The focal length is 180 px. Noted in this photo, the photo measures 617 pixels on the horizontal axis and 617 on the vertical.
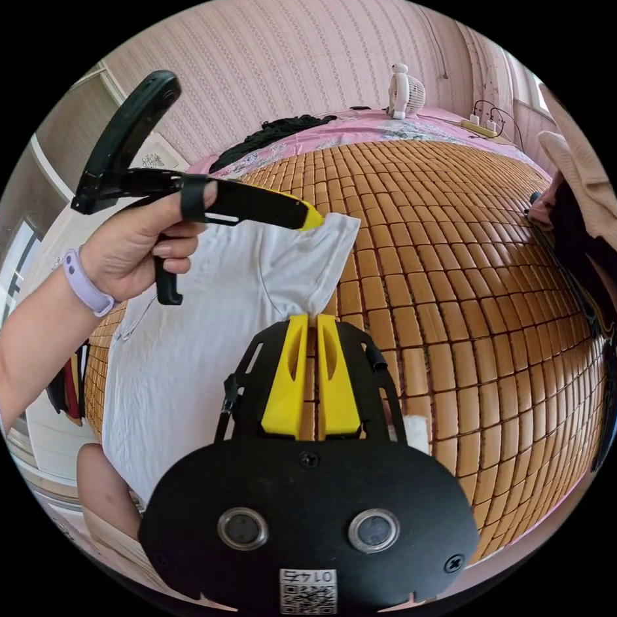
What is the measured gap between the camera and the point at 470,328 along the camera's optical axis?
0.136m

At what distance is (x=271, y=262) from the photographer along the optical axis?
251 mm

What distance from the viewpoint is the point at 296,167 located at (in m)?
0.397

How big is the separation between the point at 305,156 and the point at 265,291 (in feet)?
1.562

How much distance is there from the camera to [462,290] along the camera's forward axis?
15.4cm

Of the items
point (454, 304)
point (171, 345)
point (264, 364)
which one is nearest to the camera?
point (264, 364)

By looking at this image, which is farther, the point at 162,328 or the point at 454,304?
the point at 162,328

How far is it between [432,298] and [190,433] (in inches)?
12.65

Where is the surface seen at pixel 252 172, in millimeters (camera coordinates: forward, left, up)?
(486, 181, 442)

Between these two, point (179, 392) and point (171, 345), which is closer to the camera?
point (179, 392)

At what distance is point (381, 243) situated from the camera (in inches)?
8.29

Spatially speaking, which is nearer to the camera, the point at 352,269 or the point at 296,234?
the point at 352,269

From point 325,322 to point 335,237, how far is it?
16.4 cm

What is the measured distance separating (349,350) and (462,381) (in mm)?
128

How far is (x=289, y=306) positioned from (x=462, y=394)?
19.4 cm

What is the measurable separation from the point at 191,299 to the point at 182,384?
14.1 cm

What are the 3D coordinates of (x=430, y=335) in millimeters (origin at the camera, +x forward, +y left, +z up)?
(147, -113, -24)

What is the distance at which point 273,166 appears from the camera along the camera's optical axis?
0.457 meters

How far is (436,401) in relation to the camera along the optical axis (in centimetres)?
12.0

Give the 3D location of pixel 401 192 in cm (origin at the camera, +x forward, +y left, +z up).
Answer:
(24.8, -15.4, 19.4)

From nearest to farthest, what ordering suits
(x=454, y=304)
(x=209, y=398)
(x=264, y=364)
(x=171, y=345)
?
(x=264, y=364) < (x=454, y=304) < (x=209, y=398) < (x=171, y=345)

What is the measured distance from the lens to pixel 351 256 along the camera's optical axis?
215 mm

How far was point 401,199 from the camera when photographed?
240 mm
